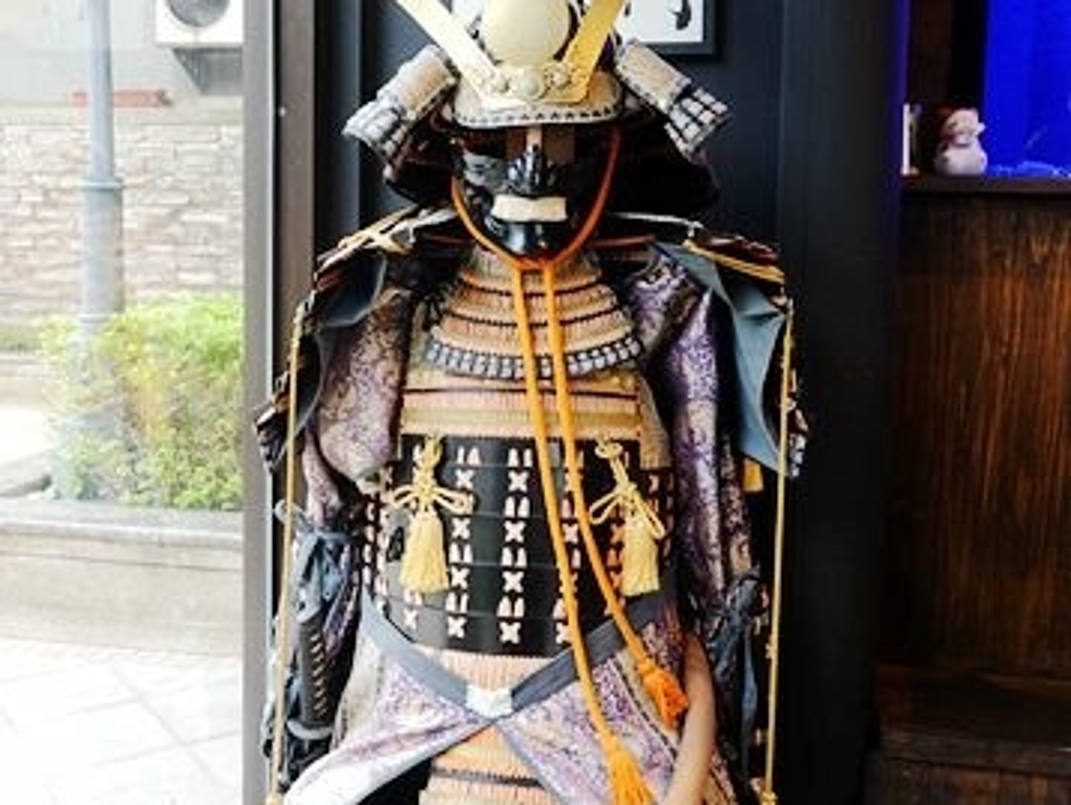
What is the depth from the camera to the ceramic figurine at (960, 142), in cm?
172.0
